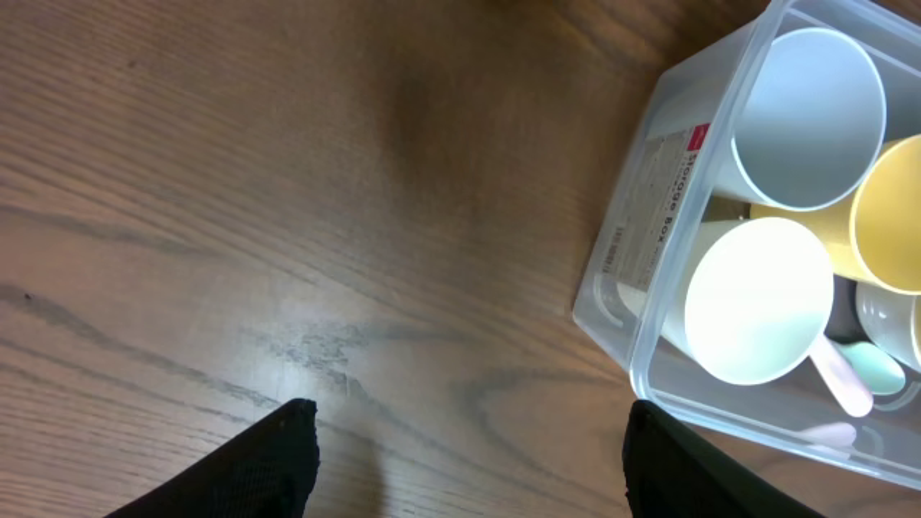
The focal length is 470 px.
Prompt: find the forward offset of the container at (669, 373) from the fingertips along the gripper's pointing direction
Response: 4.1 inches

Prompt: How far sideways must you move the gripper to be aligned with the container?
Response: 3.8 inches to the right

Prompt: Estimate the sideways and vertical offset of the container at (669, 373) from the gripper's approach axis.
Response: 3.8 inches to the right, 2.8 inches down

